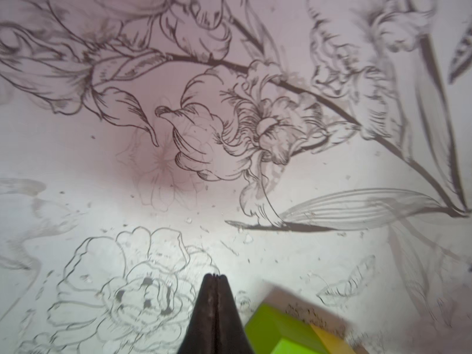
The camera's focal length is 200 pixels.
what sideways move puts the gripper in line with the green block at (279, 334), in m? 0.045m right
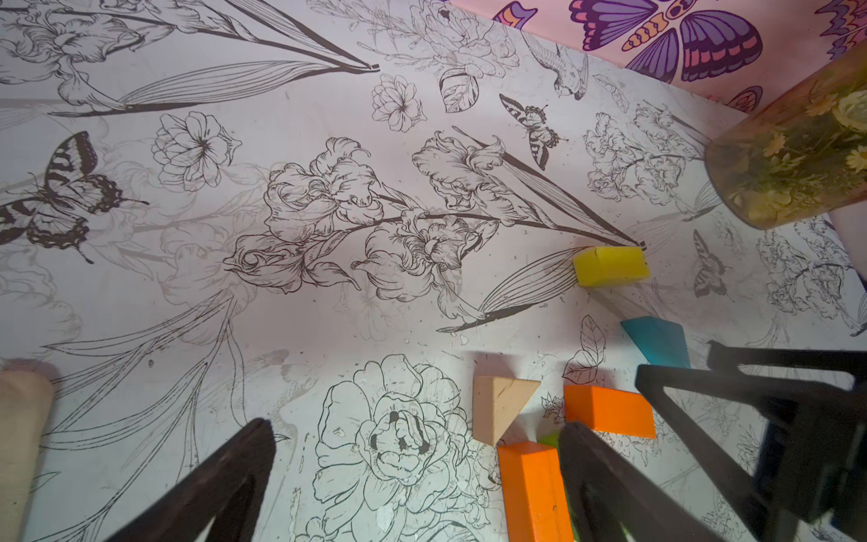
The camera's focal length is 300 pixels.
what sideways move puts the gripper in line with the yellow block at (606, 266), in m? 0.171m right
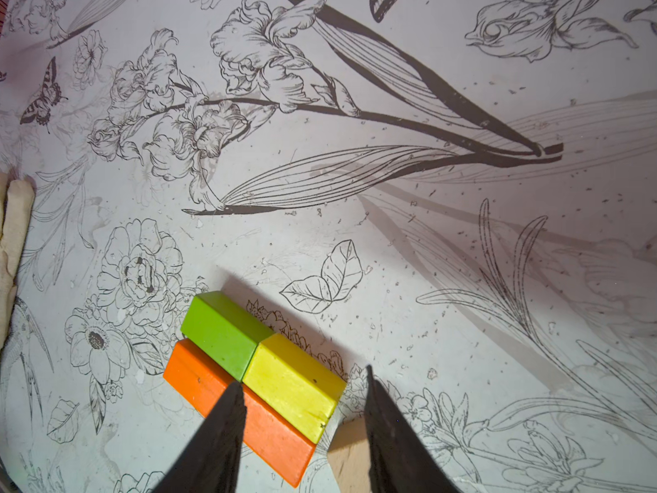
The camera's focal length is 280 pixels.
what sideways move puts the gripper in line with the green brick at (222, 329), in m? 0.057m left
